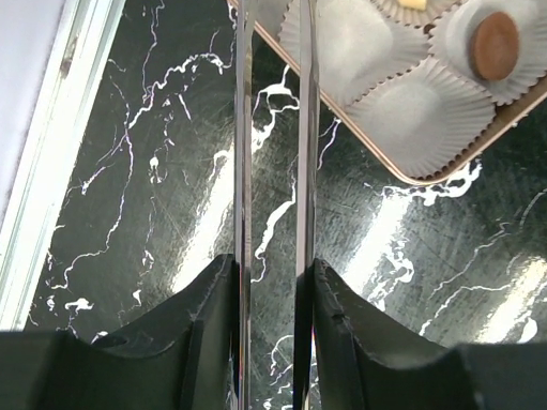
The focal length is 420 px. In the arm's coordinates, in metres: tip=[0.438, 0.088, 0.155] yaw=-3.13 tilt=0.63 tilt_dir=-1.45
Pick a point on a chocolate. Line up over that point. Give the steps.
Chocolate: at (494, 47)
Spot straight below the gripper: (293, 193)
Offset right in the image: about 0.113 m
Offset up in the image: about 0.091 m
Image right, in the arm's axes = (cos(yaw), sin(yaw)) = (cos(-3.13), sin(-3.13)) = (-1.000, -0.012)
Image up, in the arm's axes = (-sin(yaw), cos(yaw)) = (0.012, -1.000)
Move = offset right * image right + offset up * image up = 0.113 * (-1.000, -0.012) + 0.091 * (0.012, -1.000) = (-0.112, -0.092) m
New position = tip + move = (0.438, 0.088) + (-0.112, -0.092) = (0.326, -0.004) m
Distance to move = sqrt((-0.112)^2 + (-0.092)^2) = 0.145 m
Lined up before moving (within 0.02 m)? 0.145 >= 0.02, so no
